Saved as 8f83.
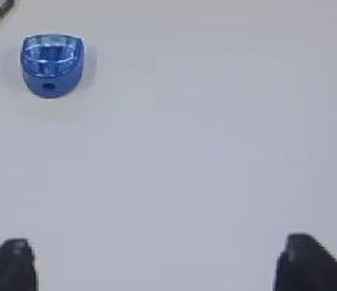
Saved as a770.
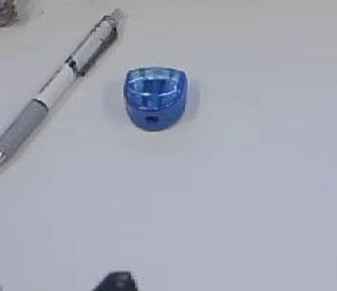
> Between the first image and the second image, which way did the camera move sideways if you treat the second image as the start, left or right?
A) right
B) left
A
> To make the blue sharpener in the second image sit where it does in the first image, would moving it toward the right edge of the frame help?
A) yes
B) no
B
